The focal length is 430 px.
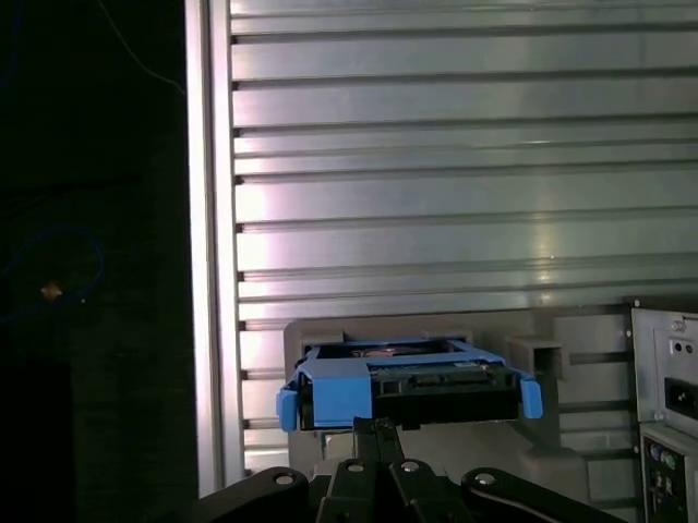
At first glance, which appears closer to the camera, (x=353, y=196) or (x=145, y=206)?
(x=353, y=196)

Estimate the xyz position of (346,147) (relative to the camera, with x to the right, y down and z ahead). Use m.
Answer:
(-0.002, -0.099, 0.358)

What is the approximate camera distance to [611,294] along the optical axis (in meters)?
0.358

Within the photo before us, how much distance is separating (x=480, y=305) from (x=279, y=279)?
16.6 cm

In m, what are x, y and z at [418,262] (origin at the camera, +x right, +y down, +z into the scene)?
(0.057, -0.004, 0.355)

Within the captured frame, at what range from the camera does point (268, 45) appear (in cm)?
35.9

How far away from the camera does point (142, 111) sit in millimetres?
1164

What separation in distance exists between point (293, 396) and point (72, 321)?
1.192 m

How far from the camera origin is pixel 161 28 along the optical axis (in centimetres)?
117.7

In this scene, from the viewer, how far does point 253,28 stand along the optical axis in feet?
1.180

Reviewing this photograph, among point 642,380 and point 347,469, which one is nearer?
point 347,469

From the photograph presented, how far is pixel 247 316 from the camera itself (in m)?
0.351

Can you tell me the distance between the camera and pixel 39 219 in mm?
1149

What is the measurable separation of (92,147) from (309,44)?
3.450ft

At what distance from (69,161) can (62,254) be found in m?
0.253

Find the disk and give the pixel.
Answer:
[409, 386]

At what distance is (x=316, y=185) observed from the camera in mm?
356

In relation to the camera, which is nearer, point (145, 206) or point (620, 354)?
point (620, 354)
